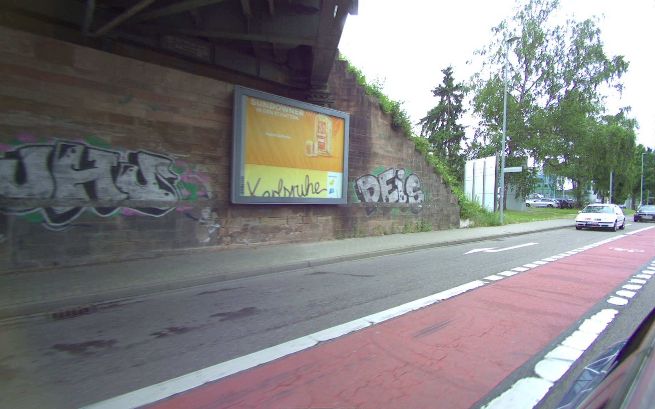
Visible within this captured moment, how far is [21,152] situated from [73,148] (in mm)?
763

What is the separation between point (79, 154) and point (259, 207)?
13.3 ft

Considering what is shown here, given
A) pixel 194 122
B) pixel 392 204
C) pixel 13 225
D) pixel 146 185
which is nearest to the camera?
pixel 13 225

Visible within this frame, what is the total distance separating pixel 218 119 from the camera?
8.34 meters

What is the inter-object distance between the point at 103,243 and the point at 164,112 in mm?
2936

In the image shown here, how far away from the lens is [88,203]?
662cm

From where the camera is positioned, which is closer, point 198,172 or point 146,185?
point 146,185

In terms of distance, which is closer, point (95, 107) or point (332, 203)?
point (95, 107)

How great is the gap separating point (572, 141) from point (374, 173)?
87.9ft

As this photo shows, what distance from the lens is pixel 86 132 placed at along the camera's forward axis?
21.6 ft

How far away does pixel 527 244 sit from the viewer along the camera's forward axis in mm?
11750

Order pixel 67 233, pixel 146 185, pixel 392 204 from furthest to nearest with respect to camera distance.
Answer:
pixel 392 204
pixel 146 185
pixel 67 233

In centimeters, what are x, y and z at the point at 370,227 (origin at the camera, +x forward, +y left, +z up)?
(1195, -166, -90)

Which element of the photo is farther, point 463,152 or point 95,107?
point 463,152

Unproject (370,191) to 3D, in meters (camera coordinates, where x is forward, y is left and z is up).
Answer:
(12.04, -1.68, 0.32)

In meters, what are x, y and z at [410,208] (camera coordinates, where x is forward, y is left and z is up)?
(13.49, -3.47, -0.29)

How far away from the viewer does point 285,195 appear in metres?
9.34

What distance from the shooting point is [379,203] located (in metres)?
12.3

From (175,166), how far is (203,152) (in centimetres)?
71

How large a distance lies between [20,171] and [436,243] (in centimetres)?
1053

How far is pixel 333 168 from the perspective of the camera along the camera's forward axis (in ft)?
34.4

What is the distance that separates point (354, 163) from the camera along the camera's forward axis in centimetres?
1148

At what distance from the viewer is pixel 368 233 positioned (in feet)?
38.9
